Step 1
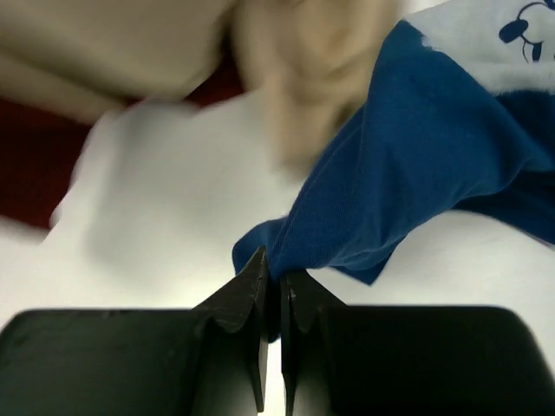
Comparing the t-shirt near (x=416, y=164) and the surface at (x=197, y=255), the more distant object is the surface at (x=197, y=255).
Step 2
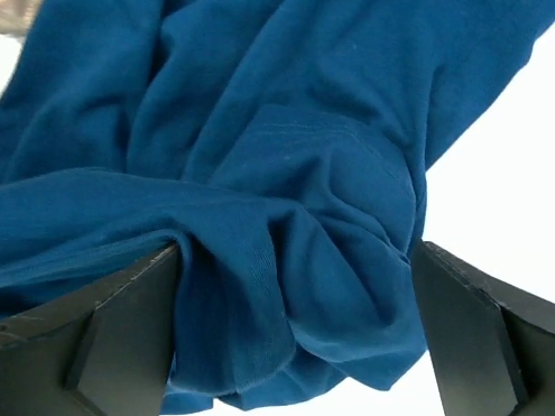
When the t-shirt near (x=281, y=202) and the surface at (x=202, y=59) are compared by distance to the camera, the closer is the t-shirt near (x=281, y=202).
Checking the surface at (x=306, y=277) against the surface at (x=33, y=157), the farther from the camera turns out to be the surface at (x=33, y=157).
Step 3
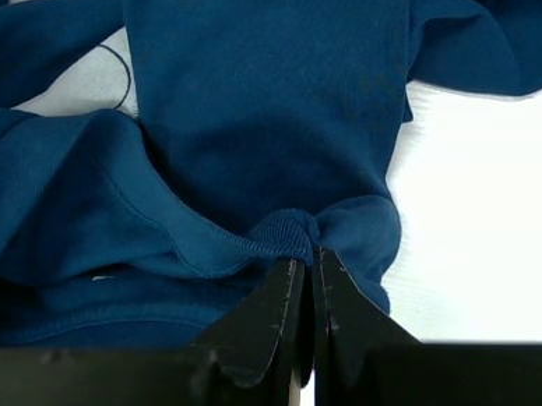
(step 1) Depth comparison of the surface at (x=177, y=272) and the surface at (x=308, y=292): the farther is the surface at (x=177, y=272).
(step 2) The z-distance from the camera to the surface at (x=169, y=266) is 13.2 cm.
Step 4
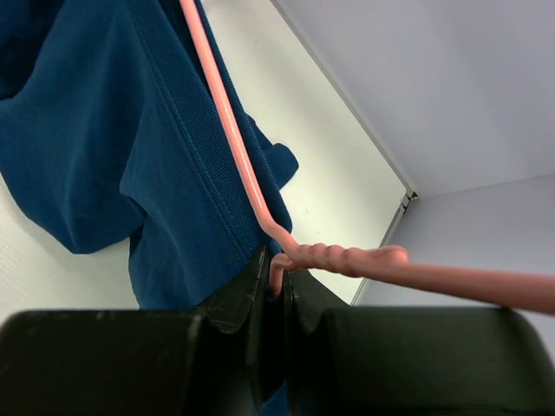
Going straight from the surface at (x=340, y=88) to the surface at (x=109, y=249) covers 52.2 cm.
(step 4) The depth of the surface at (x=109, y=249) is 40.4 cm.
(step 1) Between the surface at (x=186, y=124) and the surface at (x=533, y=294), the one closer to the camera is the surface at (x=533, y=294).
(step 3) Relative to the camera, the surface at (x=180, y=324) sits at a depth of 20.1 cm.
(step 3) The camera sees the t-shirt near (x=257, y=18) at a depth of 19.3 cm.
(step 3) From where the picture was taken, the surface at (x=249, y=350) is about 8.2 cm away.
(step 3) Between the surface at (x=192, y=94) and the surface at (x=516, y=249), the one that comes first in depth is the surface at (x=192, y=94).
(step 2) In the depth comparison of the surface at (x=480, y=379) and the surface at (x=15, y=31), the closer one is the surface at (x=480, y=379).
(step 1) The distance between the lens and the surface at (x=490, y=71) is 20.5 cm.
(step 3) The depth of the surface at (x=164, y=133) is 20.7 cm.
